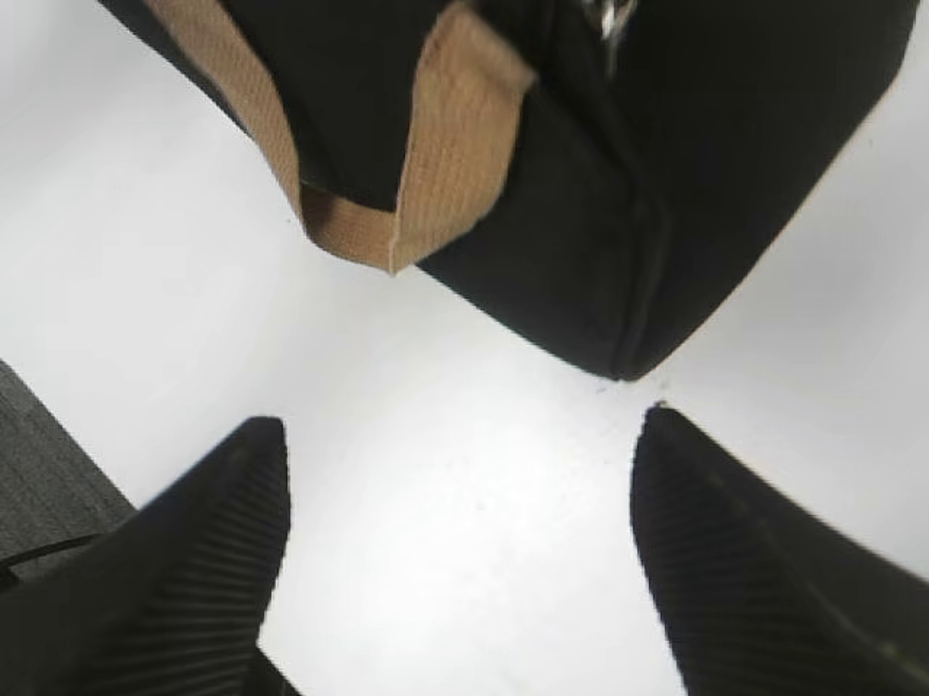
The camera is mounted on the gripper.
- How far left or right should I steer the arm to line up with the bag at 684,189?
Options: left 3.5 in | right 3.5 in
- right 3.5 in
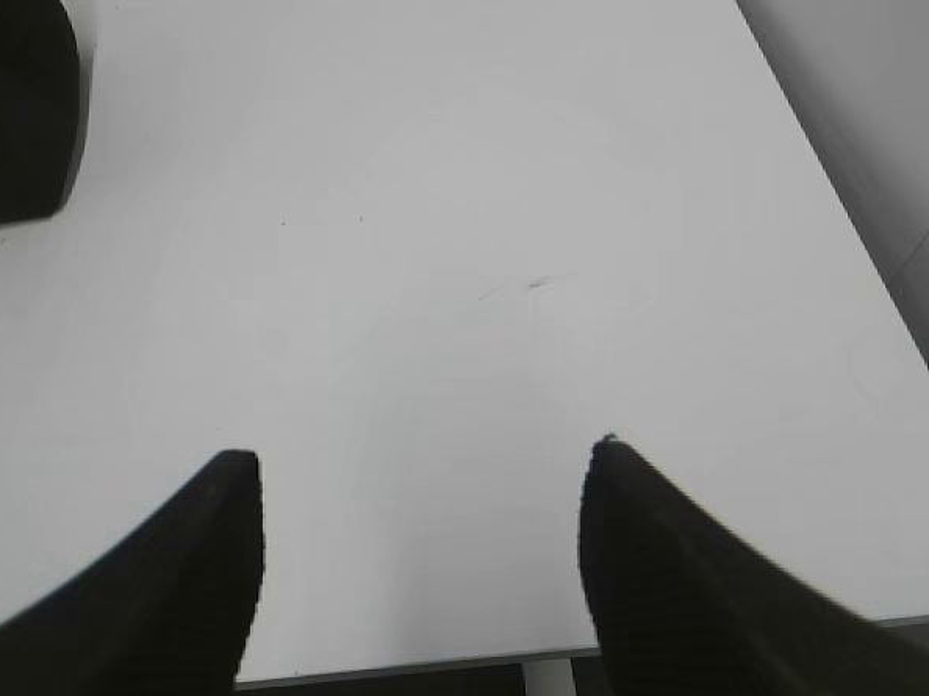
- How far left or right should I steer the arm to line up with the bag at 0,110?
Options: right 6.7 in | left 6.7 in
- left 6.7 in
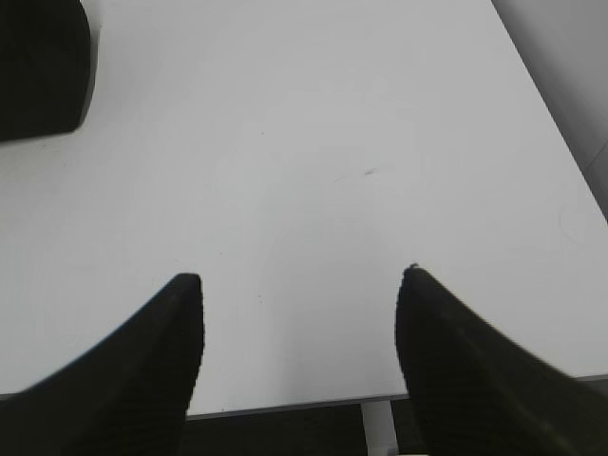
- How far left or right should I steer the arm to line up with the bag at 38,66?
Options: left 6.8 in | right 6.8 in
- left 6.8 in
